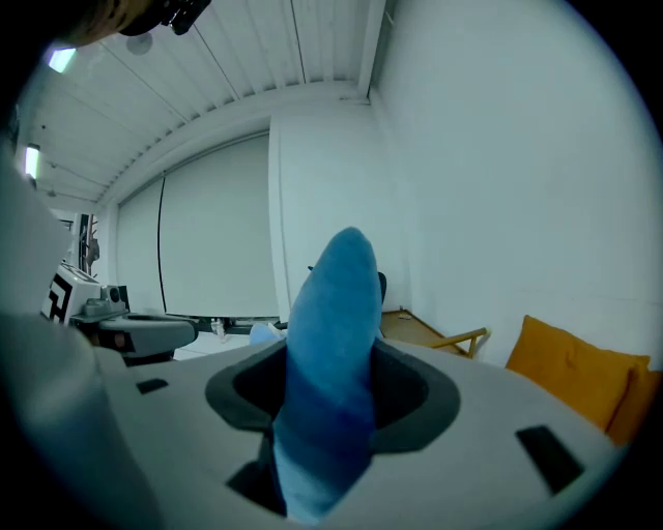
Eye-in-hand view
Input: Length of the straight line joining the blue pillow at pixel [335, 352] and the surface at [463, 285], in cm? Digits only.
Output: 77.7
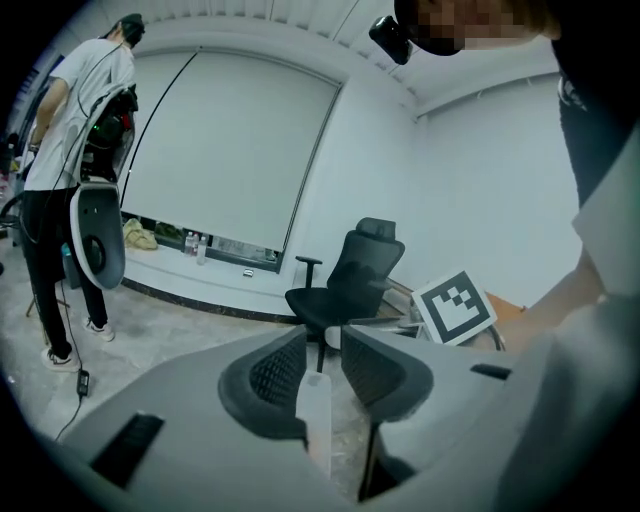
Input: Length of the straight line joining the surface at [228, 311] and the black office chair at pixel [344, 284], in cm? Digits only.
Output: 97.5
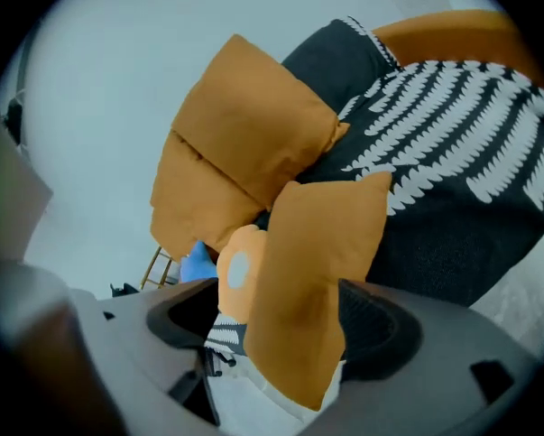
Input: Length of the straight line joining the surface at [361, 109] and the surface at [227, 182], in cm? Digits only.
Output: 49.3
